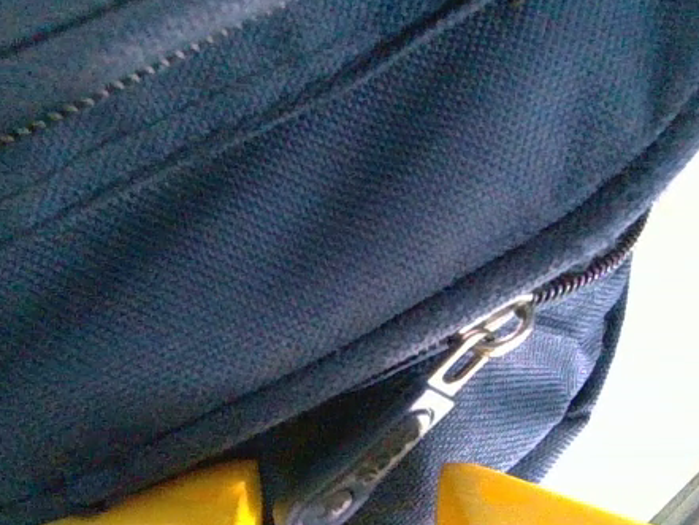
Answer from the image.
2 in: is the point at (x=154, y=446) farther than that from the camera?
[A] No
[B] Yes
[B]
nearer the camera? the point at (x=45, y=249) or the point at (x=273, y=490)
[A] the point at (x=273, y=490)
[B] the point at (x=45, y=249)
[B]
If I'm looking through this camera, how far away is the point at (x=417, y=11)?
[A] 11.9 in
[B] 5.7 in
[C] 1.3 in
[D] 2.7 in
[D]
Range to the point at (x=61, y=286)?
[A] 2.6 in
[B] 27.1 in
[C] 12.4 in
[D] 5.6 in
[A]
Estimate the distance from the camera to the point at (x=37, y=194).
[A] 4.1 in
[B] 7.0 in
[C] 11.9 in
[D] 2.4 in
[D]
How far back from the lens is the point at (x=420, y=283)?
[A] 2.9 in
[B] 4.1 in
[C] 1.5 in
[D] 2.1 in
[A]
